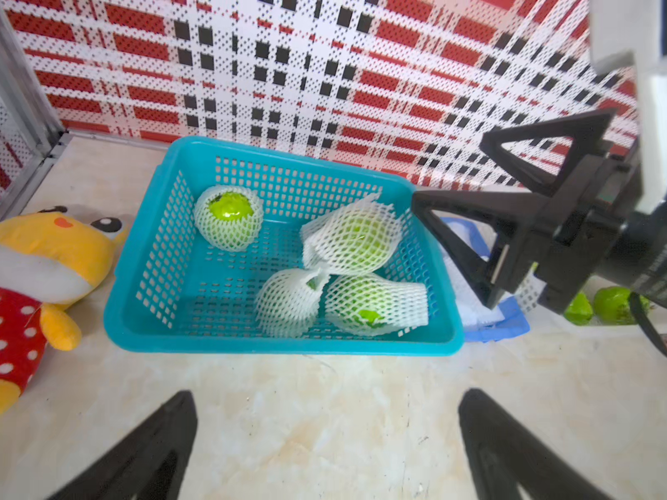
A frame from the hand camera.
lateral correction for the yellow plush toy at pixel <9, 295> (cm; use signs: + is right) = -28.5
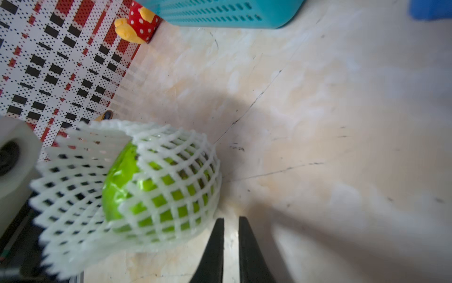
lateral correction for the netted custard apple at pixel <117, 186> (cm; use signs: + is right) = -6.1
